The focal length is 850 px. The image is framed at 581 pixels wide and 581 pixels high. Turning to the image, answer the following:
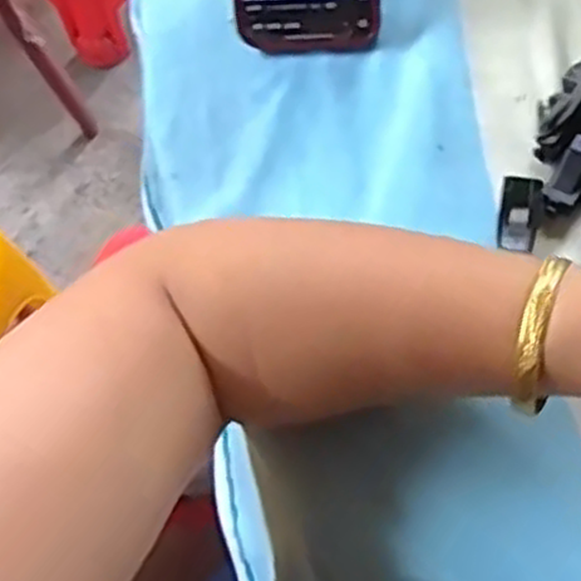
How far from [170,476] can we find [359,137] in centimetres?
19.0

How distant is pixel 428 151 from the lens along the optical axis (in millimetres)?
398

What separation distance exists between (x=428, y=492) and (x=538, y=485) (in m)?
0.040

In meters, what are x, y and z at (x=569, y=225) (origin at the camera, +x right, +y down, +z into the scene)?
(0.125, -0.029, 0.371)

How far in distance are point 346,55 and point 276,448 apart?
0.206 meters

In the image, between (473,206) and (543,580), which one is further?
(473,206)

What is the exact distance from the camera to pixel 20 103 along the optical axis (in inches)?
66.48

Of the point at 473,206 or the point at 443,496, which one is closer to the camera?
the point at 443,496

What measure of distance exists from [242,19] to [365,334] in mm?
225

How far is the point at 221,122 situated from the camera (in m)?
0.436

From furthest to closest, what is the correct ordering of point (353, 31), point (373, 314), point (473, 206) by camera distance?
point (353, 31)
point (473, 206)
point (373, 314)

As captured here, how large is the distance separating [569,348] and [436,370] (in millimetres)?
44

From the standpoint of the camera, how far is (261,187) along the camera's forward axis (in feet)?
1.342

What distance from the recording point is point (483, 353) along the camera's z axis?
0.274m

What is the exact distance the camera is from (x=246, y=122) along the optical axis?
43.2 centimetres

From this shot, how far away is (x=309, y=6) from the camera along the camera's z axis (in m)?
0.433

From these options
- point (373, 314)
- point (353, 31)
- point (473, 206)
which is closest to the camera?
point (373, 314)

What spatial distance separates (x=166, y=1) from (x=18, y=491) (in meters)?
0.321

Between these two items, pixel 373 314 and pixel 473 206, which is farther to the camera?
pixel 473 206

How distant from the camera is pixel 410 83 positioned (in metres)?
0.422

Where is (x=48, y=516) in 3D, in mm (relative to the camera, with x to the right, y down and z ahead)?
(-69, 65, 269)

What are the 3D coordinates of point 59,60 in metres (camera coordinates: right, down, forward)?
(-0.441, -0.447, 1.665)

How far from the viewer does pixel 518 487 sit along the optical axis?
30.1cm
